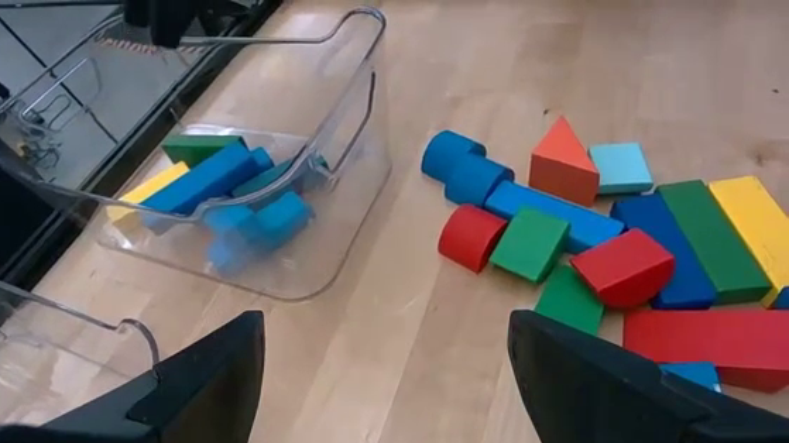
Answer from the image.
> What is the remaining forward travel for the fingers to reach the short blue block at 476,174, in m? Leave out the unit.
0.198
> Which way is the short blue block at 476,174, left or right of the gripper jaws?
right
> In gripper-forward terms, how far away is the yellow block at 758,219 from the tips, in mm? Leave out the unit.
133
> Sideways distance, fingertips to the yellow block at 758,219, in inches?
right by 8.1
